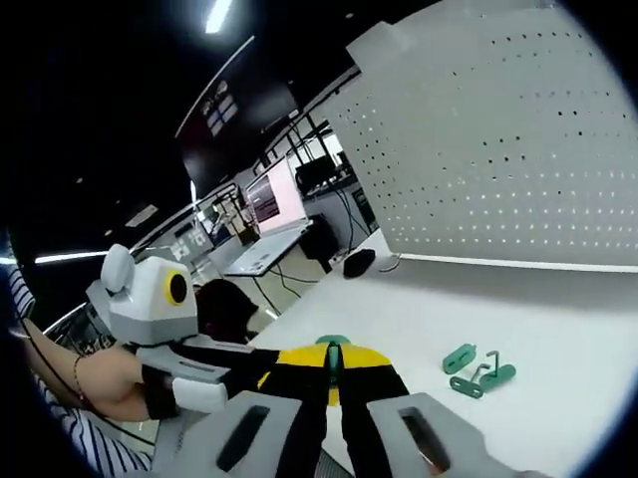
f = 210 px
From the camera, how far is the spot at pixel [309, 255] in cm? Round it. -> 283
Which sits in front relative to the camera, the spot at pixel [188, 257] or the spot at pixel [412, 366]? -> spot at pixel [412, 366]
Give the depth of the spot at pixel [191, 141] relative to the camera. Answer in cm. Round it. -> 65
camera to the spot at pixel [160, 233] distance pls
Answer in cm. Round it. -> 439
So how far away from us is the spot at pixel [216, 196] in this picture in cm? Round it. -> 455
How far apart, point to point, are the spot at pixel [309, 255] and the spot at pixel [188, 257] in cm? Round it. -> 398
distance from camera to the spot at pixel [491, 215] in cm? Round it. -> 25
